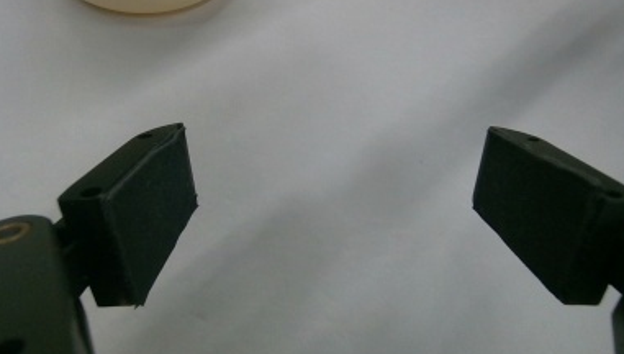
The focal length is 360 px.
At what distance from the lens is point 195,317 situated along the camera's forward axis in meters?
0.118

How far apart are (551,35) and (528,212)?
16.9 centimetres

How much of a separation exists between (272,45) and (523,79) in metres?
0.129

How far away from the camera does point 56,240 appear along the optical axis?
64 millimetres

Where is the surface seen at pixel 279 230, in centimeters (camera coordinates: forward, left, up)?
(13.4, 1.2, -2.0)

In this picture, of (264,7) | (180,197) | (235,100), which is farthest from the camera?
(264,7)

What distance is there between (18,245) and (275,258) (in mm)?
80

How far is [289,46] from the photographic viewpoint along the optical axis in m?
0.176

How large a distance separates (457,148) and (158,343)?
0.459 feet

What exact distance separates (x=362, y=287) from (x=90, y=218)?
9.2cm

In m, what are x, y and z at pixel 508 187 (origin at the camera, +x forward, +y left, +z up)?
(0.086, -0.048, -0.003)

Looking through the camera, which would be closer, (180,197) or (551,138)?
(180,197)

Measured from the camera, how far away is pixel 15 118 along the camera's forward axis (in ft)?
0.475

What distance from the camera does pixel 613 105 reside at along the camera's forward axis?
17.9 cm

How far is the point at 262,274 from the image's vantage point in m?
0.127

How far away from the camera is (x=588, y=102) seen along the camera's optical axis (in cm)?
17.9

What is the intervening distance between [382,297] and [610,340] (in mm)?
85

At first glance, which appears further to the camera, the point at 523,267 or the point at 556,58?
the point at 556,58

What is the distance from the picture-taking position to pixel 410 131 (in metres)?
0.160

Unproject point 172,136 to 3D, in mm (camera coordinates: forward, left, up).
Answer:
(89, 35, 10)

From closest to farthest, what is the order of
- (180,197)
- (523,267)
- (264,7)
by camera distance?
(180,197)
(523,267)
(264,7)

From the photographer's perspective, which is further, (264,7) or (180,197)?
(264,7)

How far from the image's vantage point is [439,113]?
0.166 meters
